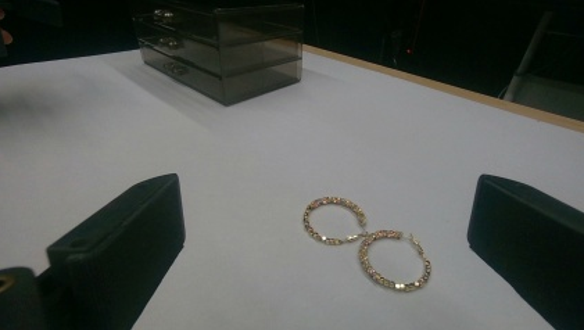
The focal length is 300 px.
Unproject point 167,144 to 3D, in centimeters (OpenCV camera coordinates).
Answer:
(-12.0, -1.9, 29.0)

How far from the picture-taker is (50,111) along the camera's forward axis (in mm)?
343

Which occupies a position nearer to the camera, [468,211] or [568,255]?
[568,255]

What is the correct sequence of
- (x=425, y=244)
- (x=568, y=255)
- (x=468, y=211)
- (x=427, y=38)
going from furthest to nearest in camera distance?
(x=427, y=38)
(x=468, y=211)
(x=425, y=244)
(x=568, y=255)

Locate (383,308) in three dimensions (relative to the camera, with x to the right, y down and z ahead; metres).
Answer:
(0.049, 0.076, 0.159)

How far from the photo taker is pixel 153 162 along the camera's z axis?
0.870 feet

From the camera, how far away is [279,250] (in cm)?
19.0

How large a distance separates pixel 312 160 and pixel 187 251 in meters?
0.135

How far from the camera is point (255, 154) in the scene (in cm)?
28.0

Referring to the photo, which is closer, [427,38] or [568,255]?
[568,255]

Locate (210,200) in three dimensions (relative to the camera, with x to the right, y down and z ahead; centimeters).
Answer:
(-6.2, 2.7, 22.8)

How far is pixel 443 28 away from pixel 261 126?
1.702m

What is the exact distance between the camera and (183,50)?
0.383m

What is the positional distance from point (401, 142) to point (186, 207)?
214 mm

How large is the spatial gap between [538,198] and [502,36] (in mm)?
1828

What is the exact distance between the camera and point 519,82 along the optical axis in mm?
1517

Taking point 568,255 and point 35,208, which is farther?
point 35,208

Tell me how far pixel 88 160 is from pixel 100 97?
5.98 inches

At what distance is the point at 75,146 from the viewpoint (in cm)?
28.5

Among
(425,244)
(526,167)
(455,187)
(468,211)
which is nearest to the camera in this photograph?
(425,244)

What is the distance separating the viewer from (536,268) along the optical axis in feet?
0.224

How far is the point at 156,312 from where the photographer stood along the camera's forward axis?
0.510 feet

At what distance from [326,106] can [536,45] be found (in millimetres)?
1599
